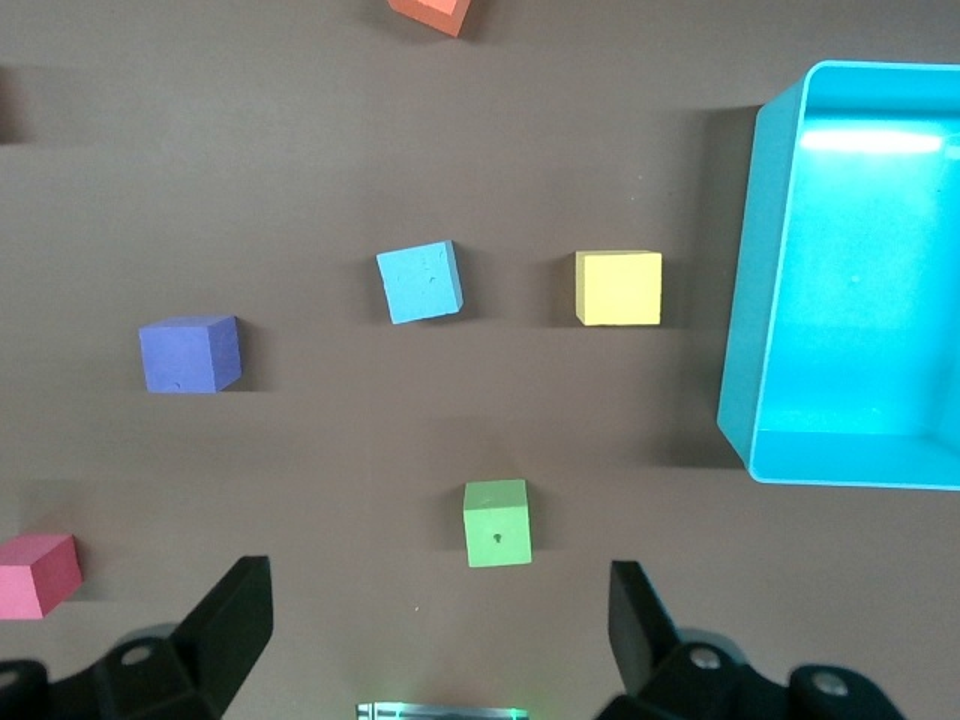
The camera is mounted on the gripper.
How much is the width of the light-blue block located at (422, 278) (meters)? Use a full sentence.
The breadth of the light-blue block located at (422, 278) is about 0.062 m.
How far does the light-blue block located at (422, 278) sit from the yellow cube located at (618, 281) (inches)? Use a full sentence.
The 3D distance between the yellow cube located at (618, 281) and the light-blue block located at (422, 278) comes to 6.4 in.
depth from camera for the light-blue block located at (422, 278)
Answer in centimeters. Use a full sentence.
The camera sees the light-blue block located at (422, 278) at a depth of 48.7 cm.
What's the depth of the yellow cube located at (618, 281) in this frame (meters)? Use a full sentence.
The yellow cube located at (618, 281) is at a depth of 0.481 m.
